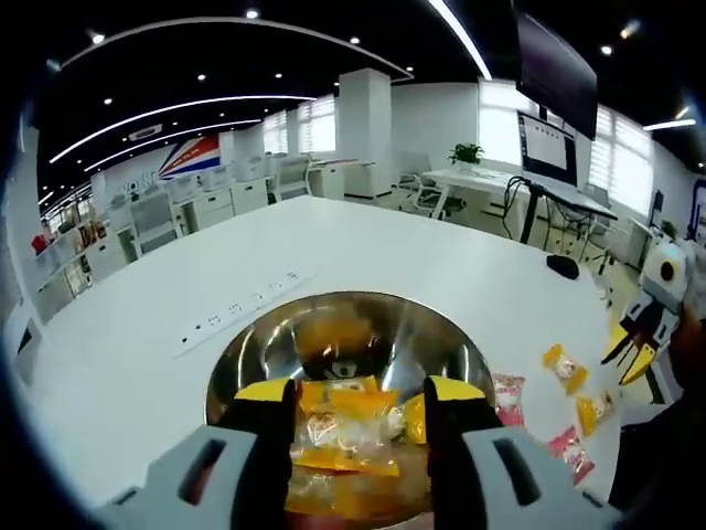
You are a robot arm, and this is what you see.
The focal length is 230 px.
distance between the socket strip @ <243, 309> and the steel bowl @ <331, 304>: 0.21 metres
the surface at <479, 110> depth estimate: 3.25 metres
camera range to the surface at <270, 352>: 0.17 metres
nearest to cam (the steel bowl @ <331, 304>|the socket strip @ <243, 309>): the steel bowl
